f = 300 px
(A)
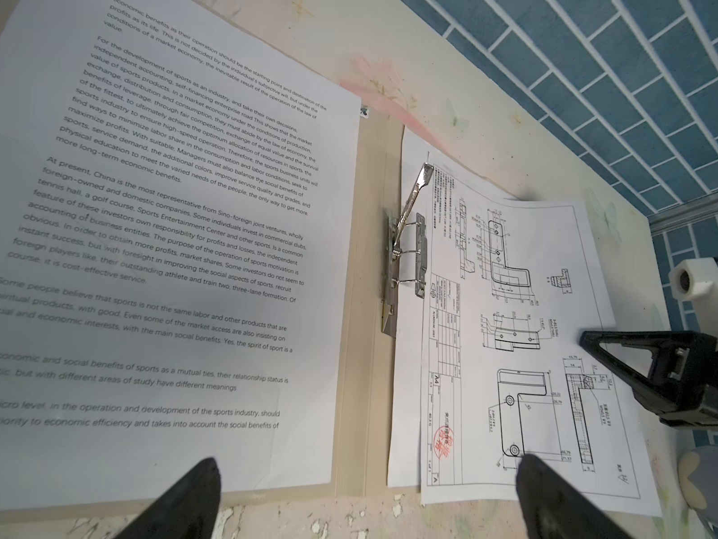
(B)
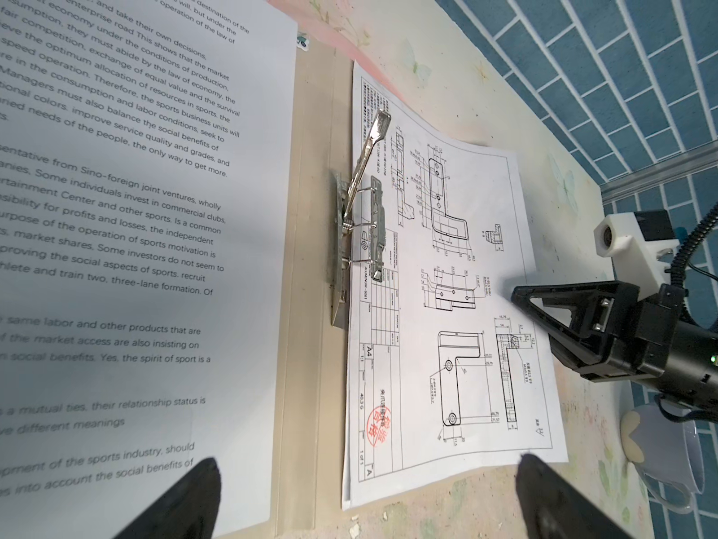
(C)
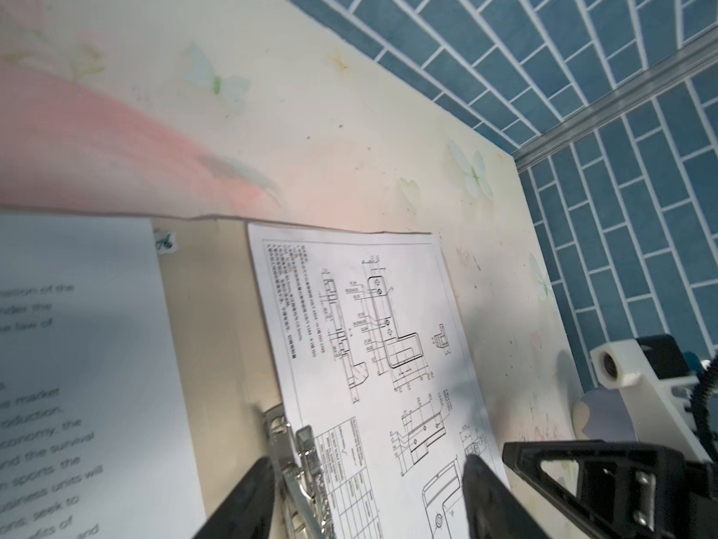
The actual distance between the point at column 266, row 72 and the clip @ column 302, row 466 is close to 0.27 m.
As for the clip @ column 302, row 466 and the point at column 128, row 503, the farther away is the clip @ column 302, row 466.
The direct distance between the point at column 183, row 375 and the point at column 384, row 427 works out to 0.14 m.
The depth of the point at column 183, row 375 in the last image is 0.15 m.
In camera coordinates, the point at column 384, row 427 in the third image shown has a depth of 0.21 m.
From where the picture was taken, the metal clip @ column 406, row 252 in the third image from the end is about 0.26 m away.
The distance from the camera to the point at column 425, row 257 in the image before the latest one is 0.27 m.
